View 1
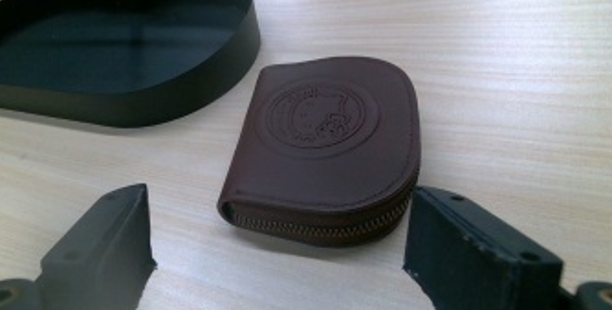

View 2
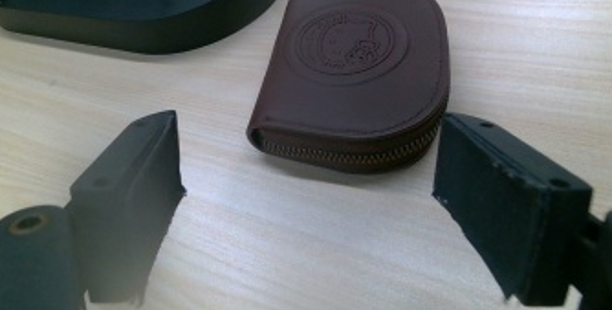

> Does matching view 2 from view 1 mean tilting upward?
no
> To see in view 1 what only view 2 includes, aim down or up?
down
